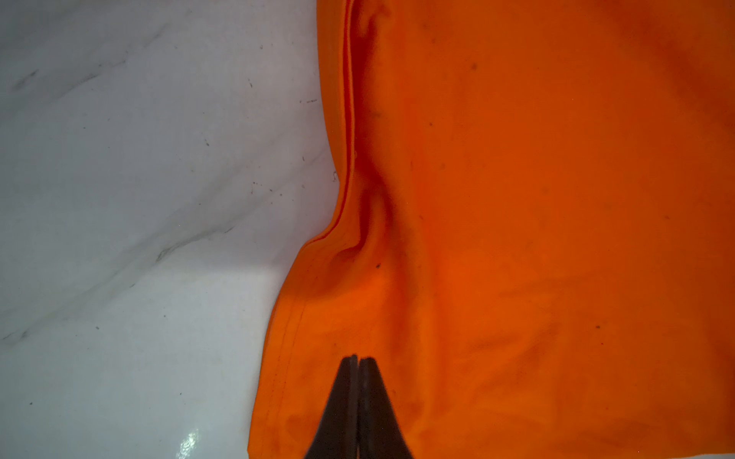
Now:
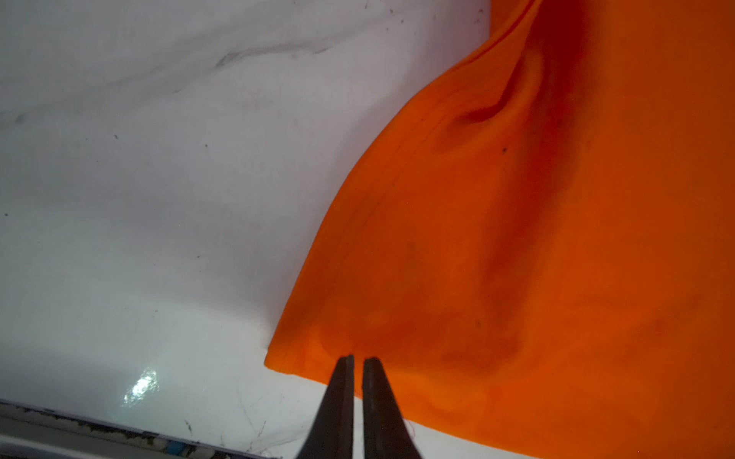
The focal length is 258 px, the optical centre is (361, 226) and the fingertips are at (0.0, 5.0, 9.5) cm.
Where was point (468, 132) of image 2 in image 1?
[346, 264]
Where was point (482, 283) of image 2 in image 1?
[390, 361]
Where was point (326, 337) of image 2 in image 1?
[290, 426]
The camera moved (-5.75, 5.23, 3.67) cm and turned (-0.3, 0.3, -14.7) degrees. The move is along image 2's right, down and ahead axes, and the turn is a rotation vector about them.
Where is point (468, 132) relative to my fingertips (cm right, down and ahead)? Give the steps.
In image 1: (346, 264)
Lens distortion: small
Corrected for the turn = (346, 264) rotated by (0.3, -0.3, 14.7) degrees = (336, 257)
Disparity in x = 336 - 468 = -132 px
Pixels from centre = 336 - 361 = -25 px
Depth = (focal length * move right - pixels from centre * move ahead) / disparity = (258 * (-5.75) - (-25) * 3.67) / (-132) = (-1483.5 - (-91.75)) / (-132) = -1391.75 / (-132) = 10.5 cm
Right of the camera ~ 4.3 cm
Down from the camera ~ -3.6 cm
Offset = (right, down, depth) - fingertips = (4.3, -3.6, 10.5) - (0.0, 5.0, 9.5) = (4.3, -8.6, 1.0) cm
Between the fingers? no
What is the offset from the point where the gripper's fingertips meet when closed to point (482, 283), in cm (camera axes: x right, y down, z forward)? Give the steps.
In image 1: (390, 361)
Lens distortion: small
Corrected for the turn = (390, 361) rotated by (0.3, -0.3, 14.7) degrees = (354, 362)
Disparity in x = 354 - 482 = -128 px
Pixels from centre = 354 - 361 = -7 px
Depth = (focal length * move right - pixels from centre * move ahead) / disparity = (258 * (-5.75) - (-7) * 3.67) / (-128) = (-1483.5 - (-25.69)) / (-128) = -1457.81 / (-128) = 11.4 cm
Right of the camera ~ 5.3 cm
Down from the camera ~ 2.3 cm
Offset = (right, down, depth) - fingertips = (5.3, 2.3, 11.4) - (0.0, 5.0, 9.5) = (5.3, -2.7, 1.9) cm
Between the fingers? no
